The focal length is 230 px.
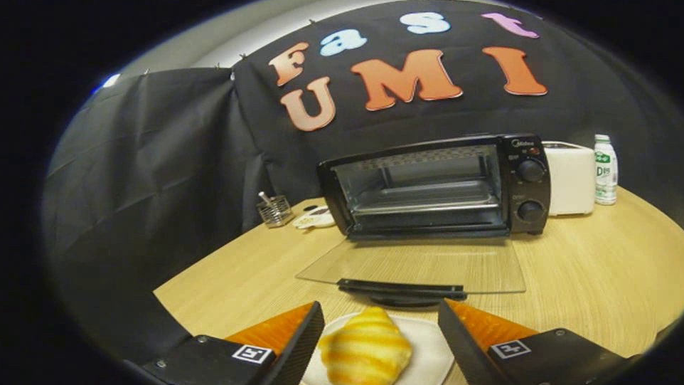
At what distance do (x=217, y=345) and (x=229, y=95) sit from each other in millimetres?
1458

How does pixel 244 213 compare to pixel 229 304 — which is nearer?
pixel 229 304

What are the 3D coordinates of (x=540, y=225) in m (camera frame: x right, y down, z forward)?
(0.295, 0.046, 0.254)

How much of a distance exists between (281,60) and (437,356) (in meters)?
1.333

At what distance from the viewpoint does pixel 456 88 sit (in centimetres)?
68.4

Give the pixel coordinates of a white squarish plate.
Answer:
[431, 365]

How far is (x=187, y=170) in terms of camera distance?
97.8 cm

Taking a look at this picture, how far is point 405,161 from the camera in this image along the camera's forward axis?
0.350 metres

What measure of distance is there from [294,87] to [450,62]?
70.9 cm

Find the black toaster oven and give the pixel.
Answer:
(439,185)

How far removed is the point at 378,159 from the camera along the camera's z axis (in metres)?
0.358

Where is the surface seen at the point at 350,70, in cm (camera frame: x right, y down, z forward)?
(1.0, -59.4, 85.3)

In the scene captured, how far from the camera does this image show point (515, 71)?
0.532 m

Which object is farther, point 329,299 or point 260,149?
point 260,149

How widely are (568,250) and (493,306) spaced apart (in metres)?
0.178

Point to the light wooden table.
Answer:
[614, 280]

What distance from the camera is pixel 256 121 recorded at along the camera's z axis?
1224 mm

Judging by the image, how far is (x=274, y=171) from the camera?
4.312 ft

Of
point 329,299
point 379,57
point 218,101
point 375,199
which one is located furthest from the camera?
point 218,101

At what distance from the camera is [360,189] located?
46.5cm
